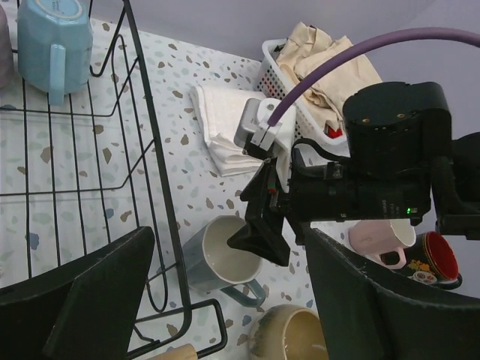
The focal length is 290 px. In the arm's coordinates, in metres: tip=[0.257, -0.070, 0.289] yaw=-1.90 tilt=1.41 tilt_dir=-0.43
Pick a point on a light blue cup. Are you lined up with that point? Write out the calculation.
Light blue cup: at (55, 35)
Going straight down, the gripper lands at: (119, 304)
Error right in the image ≈ -0.147 m
Error up in the image ≈ 0.259 m
Image right, in the arm's axes = (cos(yaw), sin(yaw)) = (cos(-1.90), sin(-1.90)) = (-0.323, -0.946)
Image up, in the arm's axes = (-sin(yaw), cos(yaw)) = (0.946, -0.323)
Move = error right * image right + error up * image up = -0.147 * (-0.323, -0.946) + 0.259 * (0.946, -0.323) = (0.292, 0.055) m
Goal = tip + move = (0.257, -0.070) + (0.292, 0.055) = (0.549, -0.015) m
Distance to move = sqrt(0.292^2 + 0.055^2) = 0.297 m
Lined up (within 0.02 m)? 0.297 >= 0.02, so no
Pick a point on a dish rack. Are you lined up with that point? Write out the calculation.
Dish rack: at (79, 191)
Going straight down, the gripper lands at: (119, 304)
Error right in the image ≈ -0.079 m
Error up in the image ≈ 0.133 m
Image right, in the arm's axes = (cos(yaw), sin(yaw)) = (cos(-1.90), sin(-1.90)) = (-0.323, -0.946)
Image up, in the arm's axes = (-sin(yaw), cos(yaw)) = (0.946, -0.323)
Move = error right * image right + error up * image up = -0.079 * (-0.323, -0.946) + 0.133 * (0.946, -0.323) = (0.151, 0.032) m
Goal = tip + move = (0.257, -0.070) + (0.151, 0.032) = (0.408, -0.038) m
Distance to move = sqrt(0.151^2 + 0.032^2) = 0.154 m
Lined up (within 0.02 m)? 0.154 >= 0.02, so no
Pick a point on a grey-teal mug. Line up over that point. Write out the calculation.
Grey-teal mug: at (215, 266)
Going straight down, the gripper lands at: (119, 304)
Error right in the image ≈ 0.085 m
Error up in the image ≈ 0.038 m
Image right, in the arm's axes = (cos(yaw), sin(yaw)) = (cos(-1.90), sin(-1.90)) = (-0.323, -0.946)
Image up, in the arm's axes = (-sin(yaw), cos(yaw)) = (0.946, -0.323)
Move = error right * image right + error up * image up = 0.085 * (-0.323, -0.946) + 0.038 * (0.946, -0.323) = (0.008, -0.093) m
Goal = tip + move = (0.257, -0.070) + (0.008, -0.093) = (0.265, -0.163) m
Distance to move = sqrt(0.008^2 + (-0.093)^2) = 0.093 m
Lined up to begin with (within 0.02 m)? 0.093 >= 0.02, so no
